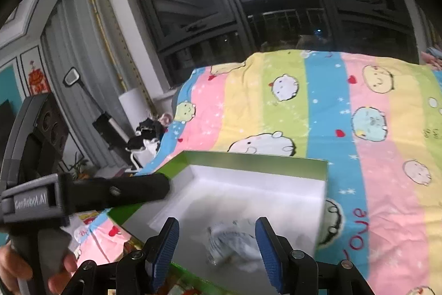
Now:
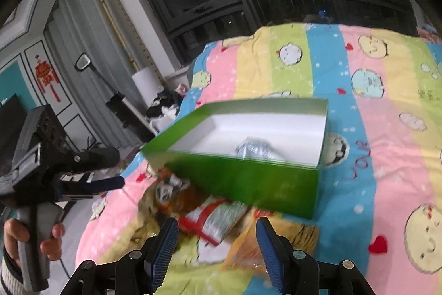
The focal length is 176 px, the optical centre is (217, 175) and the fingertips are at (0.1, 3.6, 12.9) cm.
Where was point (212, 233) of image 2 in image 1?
out of view
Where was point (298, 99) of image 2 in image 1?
[293, 157]
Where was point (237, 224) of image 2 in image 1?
out of view
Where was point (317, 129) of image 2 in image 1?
[312, 195]
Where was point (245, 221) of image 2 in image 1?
out of view
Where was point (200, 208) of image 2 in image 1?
out of view
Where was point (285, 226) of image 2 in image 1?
out of view
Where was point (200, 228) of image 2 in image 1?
out of view
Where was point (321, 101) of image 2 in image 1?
[320, 162]
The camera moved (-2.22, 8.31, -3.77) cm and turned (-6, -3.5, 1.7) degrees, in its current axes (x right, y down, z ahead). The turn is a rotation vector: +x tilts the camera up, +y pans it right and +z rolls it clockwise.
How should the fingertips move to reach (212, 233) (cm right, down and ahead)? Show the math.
Match in image 1: out of view, so can't triangulate
Estimated depth ≈ 17.6 cm
Right of the camera ≈ -0.5 cm
Down from the camera ≈ 6.0 cm
Offset = (right, down, depth) - fingertips = (-0.5, 6.0, 17.6) - (0.1, 3.6, 12.9) = (-0.6, 2.4, 4.7) cm
If I closed now, would that point be between the fingertips? no
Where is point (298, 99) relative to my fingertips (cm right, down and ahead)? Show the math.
Match in image 1: (293, 157)
Lens distortion: too large to triangulate
Estimated depth ≈ 26.5 cm
Right of the camera ≈ 14.2 cm
Down from the camera ≈ -13.5 cm
Offset = (right, down, depth) - fingertips = (14.2, -13.5, 26.5) - (0.1, 3.6, 12.9) = (14.1, -17.1, 13.6) cm
If I closed now, would that point be between the fingertips? no
